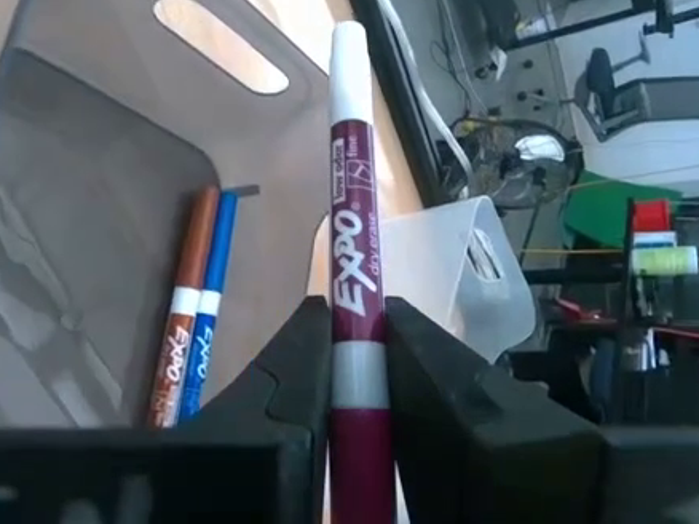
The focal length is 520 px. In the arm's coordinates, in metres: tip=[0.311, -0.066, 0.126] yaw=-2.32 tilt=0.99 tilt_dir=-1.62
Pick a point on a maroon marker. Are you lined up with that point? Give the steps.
Maroon marker: pixel (347, 253)
Going straight down, the gripper lands at: (79, 335)
Gap right in the picture ≈ -0.012 m (measured parallel to the ground, though from here the point appears right of the landing spot)
Gap up in the picture ≈ 0.013 m
Picture right, in the arm's axes = (cos(yaw), sin(yaw)) = (cos(-2.32), sin(-2.32)) = (-0.681, -0.732)
Picture up, in the arm's axes = (-sin(yaw), cos(yaw)) = (0.732, -0.681)
Move = gap right · picture right + gap up · picture up = -0.012 · (-0.681, -0.732) + 0.013 · (0.732, -0.681) = (0.018, 0.000) m
New position = tip + move = (0.311, -0.066) + (0.018, 0.000) = (0.329, -0.066) m
Distance to move = √(0.018² + 0.000²) = 0.018 m
Lined up (within 0.02 m)? 0.018 < 0.02, so yes
